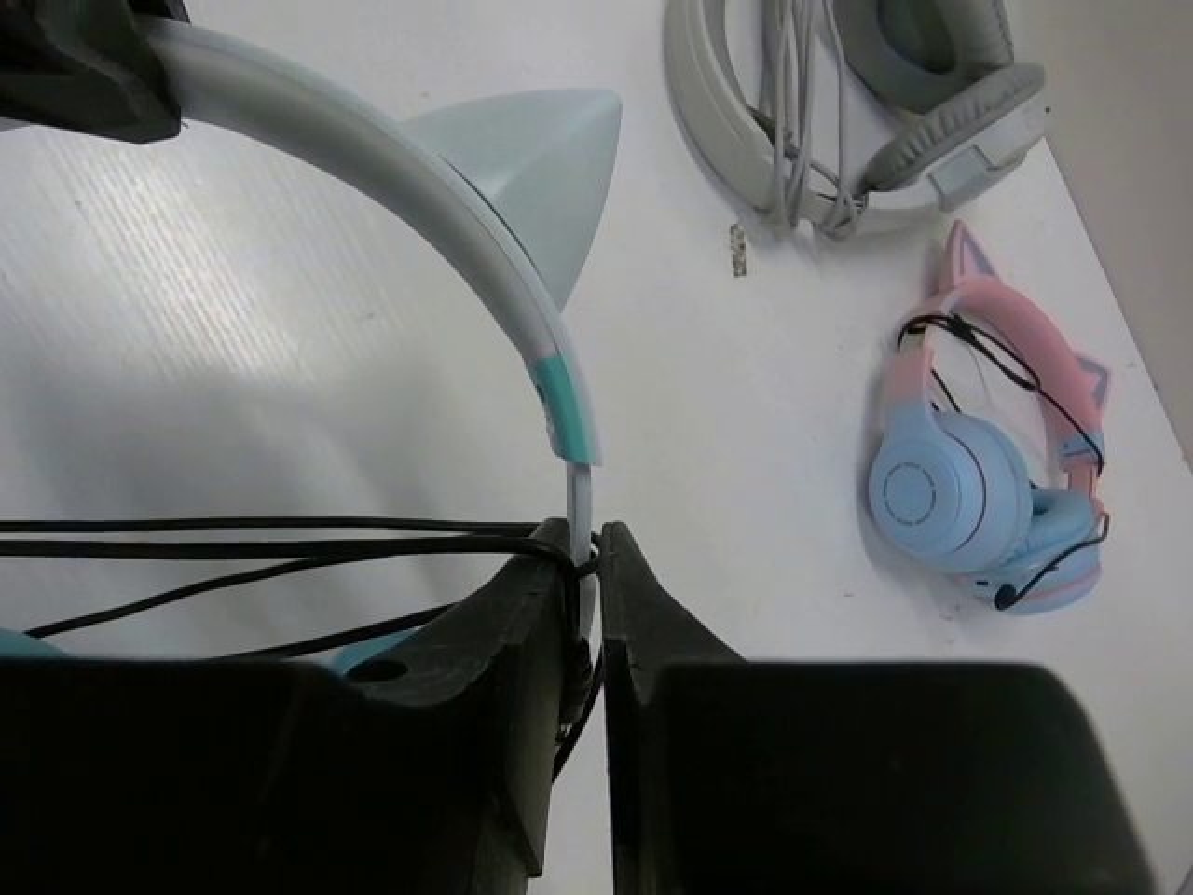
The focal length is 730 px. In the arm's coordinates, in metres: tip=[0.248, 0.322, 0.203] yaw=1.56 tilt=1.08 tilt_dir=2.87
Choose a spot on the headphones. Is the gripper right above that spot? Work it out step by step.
Headphones: at (955, 498)
Where the gripper would land: (584, 536)
Offset right in the image ≈ 0.253 m
Offset up in the image ≈ 0.023 m
Image right, in the arm's axes = (cos(yaw), sin(yaw)) = (cos(1.56), sin(1.56)) = (0.011, 1.000)
Image up, in the arm's axes = (-sin(yaw), cos(yaw)) = (-1.000, 0.011)
Move = offset right × image right + offset up × image up = 0.253 × (0.011, 1.000) + 0.023 × (-1.000, 0.011) = (-0.020, 0.253) m
Goal = tip + move = (0.248, 0.322) + (-0.020, 0.253) = (0.228, 0.575) m
Length of the move = √((-0.020)² + 0.253²) = 0.254 m
Lined up (within 0.02 m)? 0.254 ≥ 0.02, so no
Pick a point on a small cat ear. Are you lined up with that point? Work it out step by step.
Small cat ear: at (966, 260)
Where the gripper would land: (584, 536)
Offset right in the image ≈ 0.321 m
Offset up in the image ≈ 0.175 m
Image right, in the arm's axes = (cos(yaw), sin(yaw)) = (cos(1.56), sin(1.56)) = (0.011, 1.000)
Image up, in the arm's axes = (-sin(yaw), cos(yaw)) = (-1.000, 0.011)
Move = offset right × image right + offset up × image up = 0.321 × (0.011, 1.000) + 0.175 × (-1.000, 0.011) = (-0.171, 0.323) m
Goal = tip + move = (0.248, 0.322) + (-0.171, 0.323) = (0.077, 0.645) m
Length of the move = √((-0.171)² + 0.323²) = 0.365 m
Lined up (within 0.02 m)? 0.365 ≥ 0.02, so no
